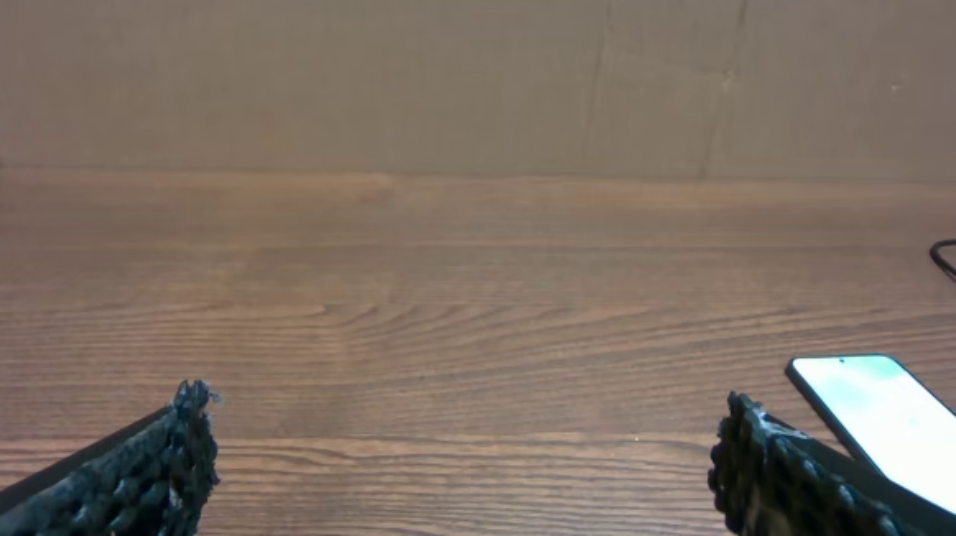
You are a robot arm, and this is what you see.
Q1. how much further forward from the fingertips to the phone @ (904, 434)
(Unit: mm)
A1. 154 mm

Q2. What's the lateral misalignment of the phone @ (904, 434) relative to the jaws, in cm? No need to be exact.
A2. 25 cm to the right

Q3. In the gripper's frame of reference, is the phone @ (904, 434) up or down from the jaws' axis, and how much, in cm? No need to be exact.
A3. 16 cm down

